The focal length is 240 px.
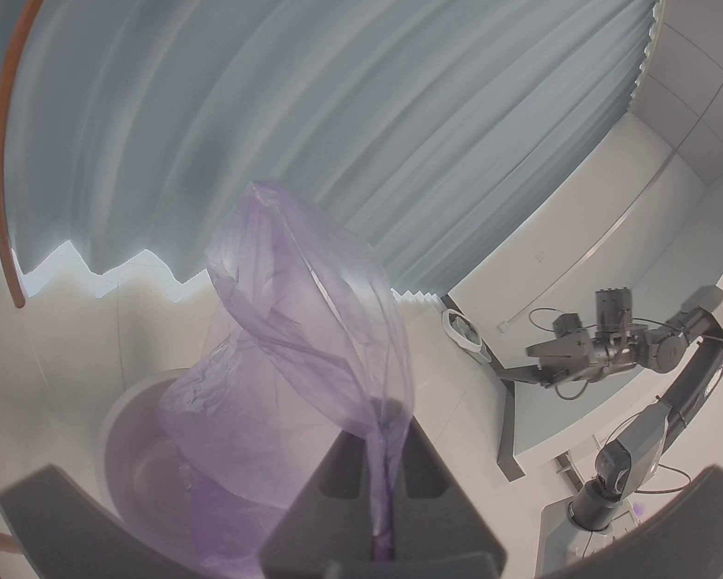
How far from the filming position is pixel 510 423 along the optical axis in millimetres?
1188

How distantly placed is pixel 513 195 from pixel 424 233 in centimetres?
63.1

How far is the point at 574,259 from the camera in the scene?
1.45 m

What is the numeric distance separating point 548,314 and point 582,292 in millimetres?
334

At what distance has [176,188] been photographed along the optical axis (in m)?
0.40

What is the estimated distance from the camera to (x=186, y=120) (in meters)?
0.31

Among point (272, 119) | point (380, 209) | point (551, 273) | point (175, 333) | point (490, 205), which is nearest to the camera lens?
point (272, 119)

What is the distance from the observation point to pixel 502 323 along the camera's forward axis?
1.76m

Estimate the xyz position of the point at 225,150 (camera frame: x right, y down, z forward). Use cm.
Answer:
(-24.3, -24.1, 35.4)

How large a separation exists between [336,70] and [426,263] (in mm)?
1001

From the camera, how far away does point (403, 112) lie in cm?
52.2

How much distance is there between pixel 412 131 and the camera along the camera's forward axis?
0.56 meters

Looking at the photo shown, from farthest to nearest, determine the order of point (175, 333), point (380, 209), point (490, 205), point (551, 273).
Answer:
point (551, 273) > point (490, 205) > point (380, 209) > point (175, 333)

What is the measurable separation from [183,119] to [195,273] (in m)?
0.36

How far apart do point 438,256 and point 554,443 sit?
1105mm

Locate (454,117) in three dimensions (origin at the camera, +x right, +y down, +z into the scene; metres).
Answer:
(0.252, -0.472, 0.536)

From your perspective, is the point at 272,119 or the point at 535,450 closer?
the point at 272,119

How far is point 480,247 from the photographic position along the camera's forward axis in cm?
146.7

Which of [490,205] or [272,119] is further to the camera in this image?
[490,205]

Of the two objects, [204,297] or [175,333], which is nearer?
[175,333]

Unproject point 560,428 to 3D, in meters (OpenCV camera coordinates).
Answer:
(0.904, 0.656, 0.801)

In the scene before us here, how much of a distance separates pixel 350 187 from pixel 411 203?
0.864 feet

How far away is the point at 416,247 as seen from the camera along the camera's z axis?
1.05 metres
